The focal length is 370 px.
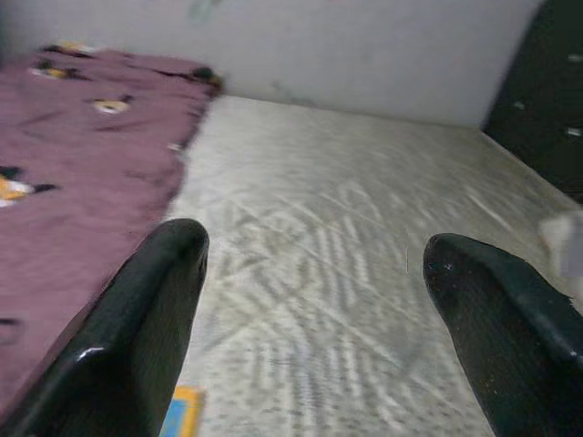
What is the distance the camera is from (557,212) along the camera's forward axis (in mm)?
964

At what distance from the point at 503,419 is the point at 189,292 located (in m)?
0.069

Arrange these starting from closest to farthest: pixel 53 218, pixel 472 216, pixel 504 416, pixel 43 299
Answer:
pixel 504 416 < pixel 43 299 < pixel 53 218 < pixel 472 216

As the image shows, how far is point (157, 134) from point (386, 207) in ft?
1.852

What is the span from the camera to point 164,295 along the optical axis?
0.070m

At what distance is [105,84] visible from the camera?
1071 mm

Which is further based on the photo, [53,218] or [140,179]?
[140,179]

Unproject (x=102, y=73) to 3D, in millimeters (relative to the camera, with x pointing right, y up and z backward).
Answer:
(-571, 437, -1106)

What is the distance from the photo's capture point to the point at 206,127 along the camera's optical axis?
3.392 feet

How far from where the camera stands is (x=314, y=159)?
38.48 inches

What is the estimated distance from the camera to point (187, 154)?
0.885m

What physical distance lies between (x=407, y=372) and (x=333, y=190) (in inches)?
18.16

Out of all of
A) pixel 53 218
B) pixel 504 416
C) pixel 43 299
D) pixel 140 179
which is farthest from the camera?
pixel 140 179

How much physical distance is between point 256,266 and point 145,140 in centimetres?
45.0

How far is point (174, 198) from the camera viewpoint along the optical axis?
724 millimetres

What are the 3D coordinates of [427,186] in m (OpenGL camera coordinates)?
(0.350, 0.085, -0.961)

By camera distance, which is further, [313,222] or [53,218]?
[313,222]

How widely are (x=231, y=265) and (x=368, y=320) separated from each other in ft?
0.752

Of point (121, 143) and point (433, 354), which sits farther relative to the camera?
point (121, 143)

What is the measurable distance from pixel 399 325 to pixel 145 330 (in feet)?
1.759

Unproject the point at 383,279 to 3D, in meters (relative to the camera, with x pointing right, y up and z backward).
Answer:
(0.154, -0.104, -0.629)

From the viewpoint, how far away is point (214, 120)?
1.082m

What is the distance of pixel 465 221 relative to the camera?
2.771 ft
